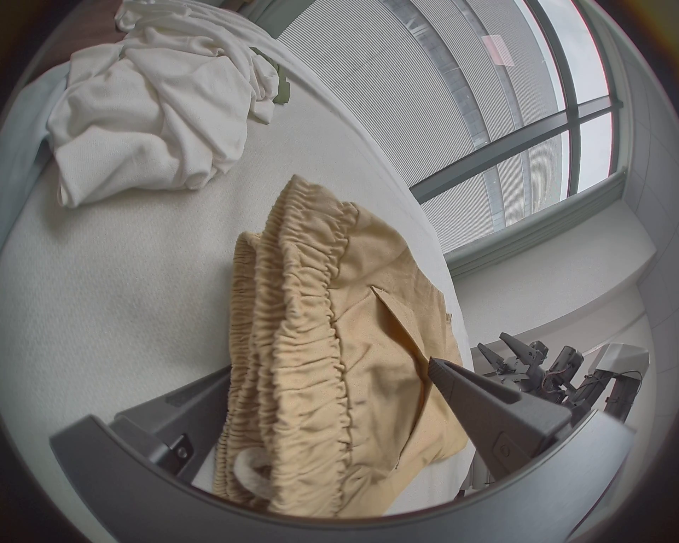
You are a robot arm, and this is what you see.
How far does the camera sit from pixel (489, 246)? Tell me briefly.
Estimated at 1383 millimeters.
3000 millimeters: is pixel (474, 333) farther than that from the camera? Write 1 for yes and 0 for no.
0
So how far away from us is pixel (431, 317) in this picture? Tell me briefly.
Approximately 230 millimeters.
